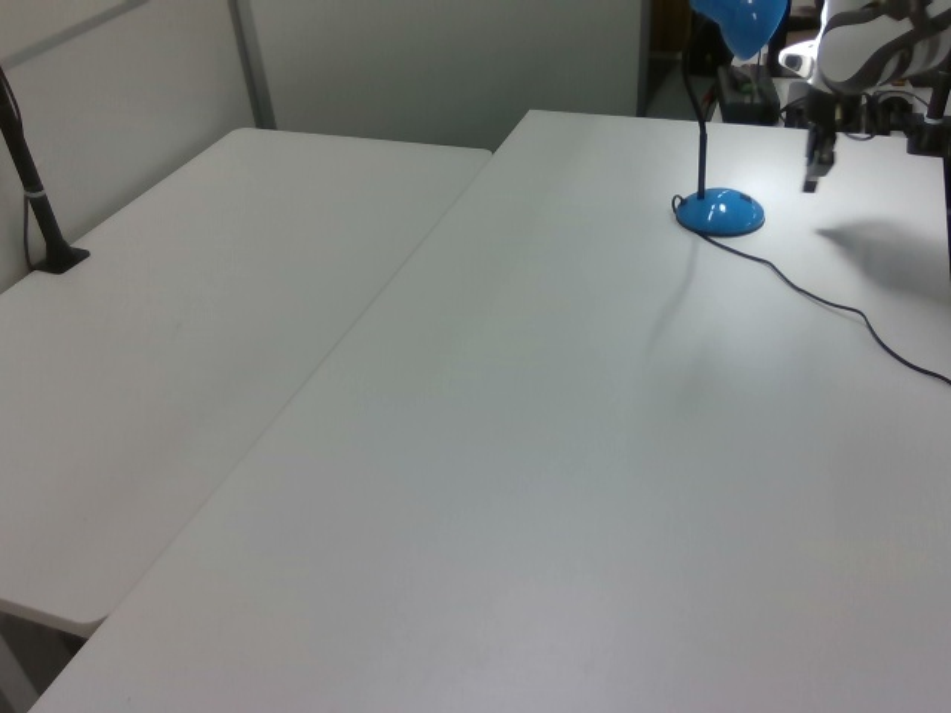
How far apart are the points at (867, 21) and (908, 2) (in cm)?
5.6
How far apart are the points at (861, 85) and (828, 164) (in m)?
0.208
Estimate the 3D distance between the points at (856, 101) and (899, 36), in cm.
23.6
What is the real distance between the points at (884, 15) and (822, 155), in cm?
28.3
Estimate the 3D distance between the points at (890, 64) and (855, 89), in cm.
4.9
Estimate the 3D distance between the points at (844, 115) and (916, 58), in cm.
16.8
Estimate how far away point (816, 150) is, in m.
1.341
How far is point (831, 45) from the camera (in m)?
1.121
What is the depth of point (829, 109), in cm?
128.7
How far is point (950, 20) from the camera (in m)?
1.003
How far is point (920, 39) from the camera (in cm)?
103.8
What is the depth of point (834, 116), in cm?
129.2
